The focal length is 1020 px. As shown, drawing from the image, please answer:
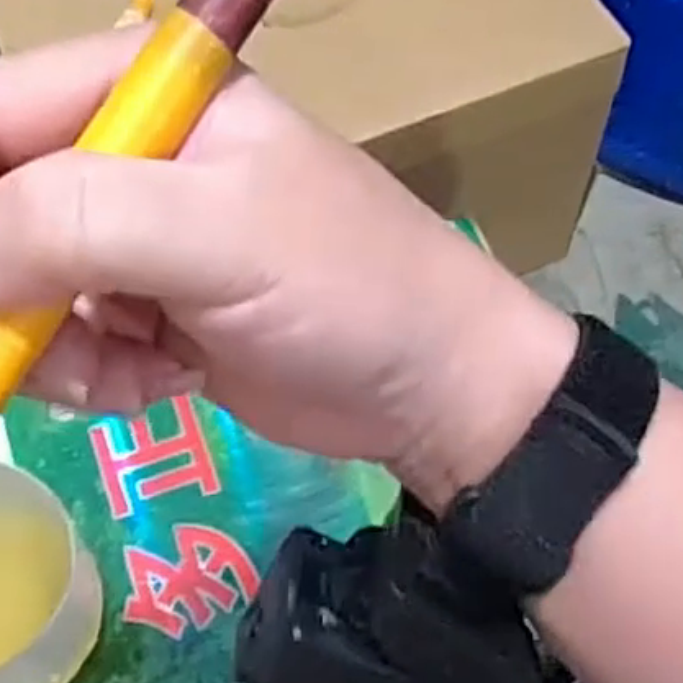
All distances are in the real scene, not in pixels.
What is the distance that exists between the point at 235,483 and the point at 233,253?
341 millimetres

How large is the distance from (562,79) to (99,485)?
364 mm

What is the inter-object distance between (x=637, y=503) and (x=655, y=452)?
0.43 inches

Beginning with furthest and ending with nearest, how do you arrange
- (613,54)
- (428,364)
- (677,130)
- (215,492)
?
(677,130)
(613,54)
(215,492)
(428,364)

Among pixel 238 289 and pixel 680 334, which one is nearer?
pixel 238 289

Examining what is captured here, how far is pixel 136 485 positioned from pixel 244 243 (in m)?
0.353

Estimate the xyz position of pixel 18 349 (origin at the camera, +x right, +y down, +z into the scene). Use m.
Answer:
(-0.056, 0.001, 0.184)

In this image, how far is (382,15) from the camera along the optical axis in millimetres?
651

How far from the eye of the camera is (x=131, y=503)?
19.55 inches

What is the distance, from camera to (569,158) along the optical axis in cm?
71.5

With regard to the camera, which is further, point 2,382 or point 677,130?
point 677,130

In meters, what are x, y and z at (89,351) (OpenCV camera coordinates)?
(-0.048, 0.002, 0.199)

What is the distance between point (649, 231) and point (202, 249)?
0.756 m

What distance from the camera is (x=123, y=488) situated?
501 mm

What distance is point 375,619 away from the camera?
216mm

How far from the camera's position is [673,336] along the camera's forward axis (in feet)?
2.715

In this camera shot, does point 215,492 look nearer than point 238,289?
No

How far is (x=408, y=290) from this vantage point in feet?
0.607

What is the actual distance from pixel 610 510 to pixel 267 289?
0.085 metres

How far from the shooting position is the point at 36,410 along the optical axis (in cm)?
52.1

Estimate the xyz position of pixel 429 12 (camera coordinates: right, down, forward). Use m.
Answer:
(0.057, -0.212, 0.650)

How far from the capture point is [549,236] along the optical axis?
2.568 feet

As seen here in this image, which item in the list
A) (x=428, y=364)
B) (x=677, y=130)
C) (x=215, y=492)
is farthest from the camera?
(x=677, y=130)
